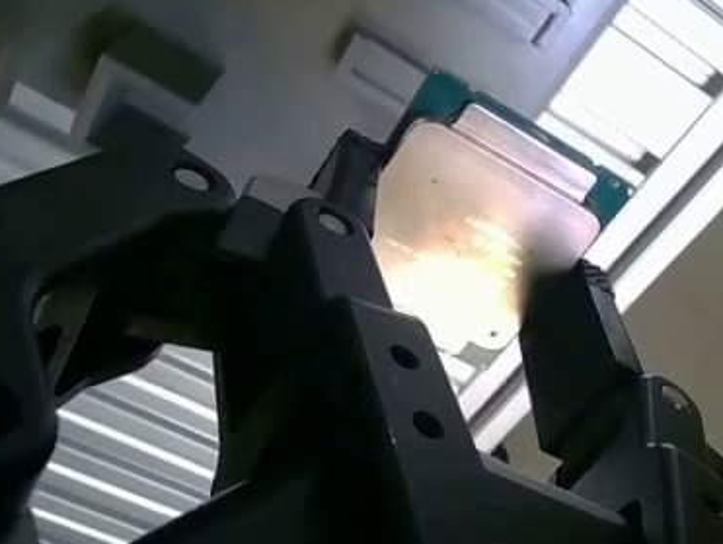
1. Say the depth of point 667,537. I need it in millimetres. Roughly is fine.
81 mm
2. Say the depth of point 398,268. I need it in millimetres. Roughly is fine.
147 mm
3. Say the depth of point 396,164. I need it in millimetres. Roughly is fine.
136 mm
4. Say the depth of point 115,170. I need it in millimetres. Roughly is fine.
102 mm
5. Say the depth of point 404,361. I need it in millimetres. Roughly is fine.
87 mm
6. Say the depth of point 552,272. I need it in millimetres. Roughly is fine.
146 mm
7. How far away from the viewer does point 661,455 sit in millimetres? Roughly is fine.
95 mm
